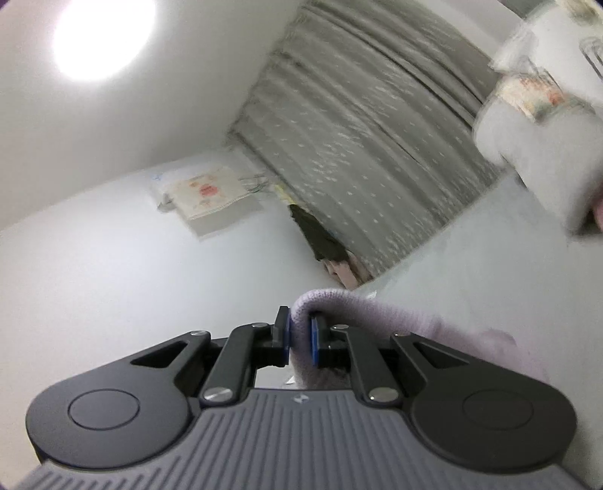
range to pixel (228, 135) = 309.0 centimetres.
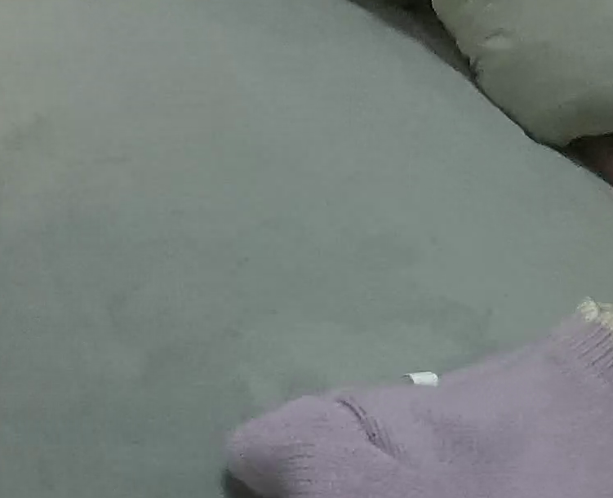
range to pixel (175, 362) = 18.7 centimetres.
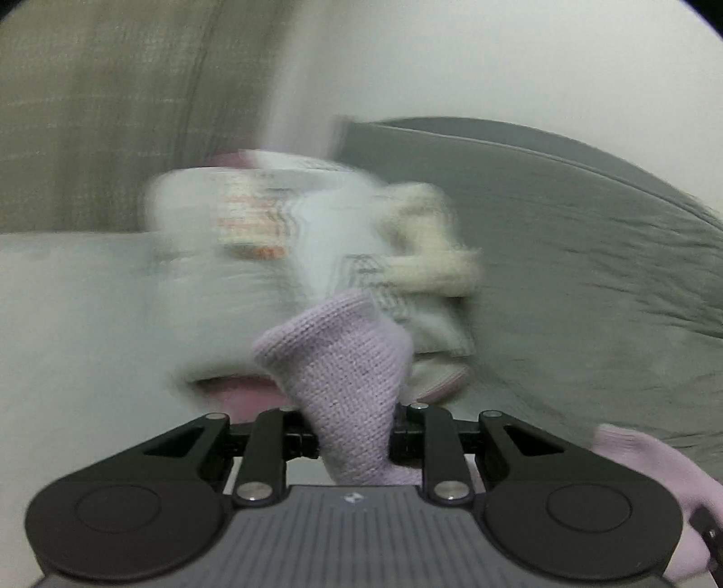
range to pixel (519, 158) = 65.1 centimetres.
